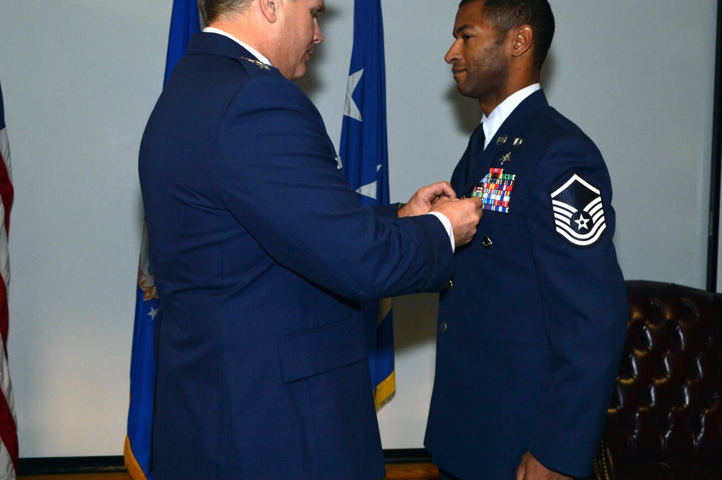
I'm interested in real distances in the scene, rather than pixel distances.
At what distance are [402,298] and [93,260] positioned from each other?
126cm

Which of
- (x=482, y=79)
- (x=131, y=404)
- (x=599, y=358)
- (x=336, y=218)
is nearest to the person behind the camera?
(x=336, y=218)

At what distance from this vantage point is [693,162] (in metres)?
3.62

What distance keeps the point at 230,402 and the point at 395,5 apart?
242 centimetres

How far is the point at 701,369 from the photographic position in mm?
3101

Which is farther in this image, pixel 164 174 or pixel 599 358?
pixel 599 358

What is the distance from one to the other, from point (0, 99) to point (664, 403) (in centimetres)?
268

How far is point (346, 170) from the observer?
313 cm

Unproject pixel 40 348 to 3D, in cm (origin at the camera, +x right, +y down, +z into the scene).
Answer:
(-126, 43, 337)

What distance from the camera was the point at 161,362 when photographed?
5.12 ft

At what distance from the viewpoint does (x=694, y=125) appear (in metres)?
3.61

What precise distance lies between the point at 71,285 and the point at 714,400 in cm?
254

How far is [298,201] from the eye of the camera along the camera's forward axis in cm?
131

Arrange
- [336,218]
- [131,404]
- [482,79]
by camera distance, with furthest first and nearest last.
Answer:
[131,404], [482,79], [336,218]

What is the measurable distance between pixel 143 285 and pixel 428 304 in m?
1.20

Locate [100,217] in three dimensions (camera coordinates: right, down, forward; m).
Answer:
(-1.03, -0.09, 3.36)

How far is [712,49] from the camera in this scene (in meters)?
3.61

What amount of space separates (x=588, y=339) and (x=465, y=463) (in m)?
0.43

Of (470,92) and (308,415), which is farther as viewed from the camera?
(470,92)

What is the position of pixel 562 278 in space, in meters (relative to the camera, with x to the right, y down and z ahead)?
(0.43, 0.08, 1.73)

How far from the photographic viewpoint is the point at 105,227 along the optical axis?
11.1ft

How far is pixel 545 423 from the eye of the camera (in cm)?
174

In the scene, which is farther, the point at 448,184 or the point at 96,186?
the point at 96,186
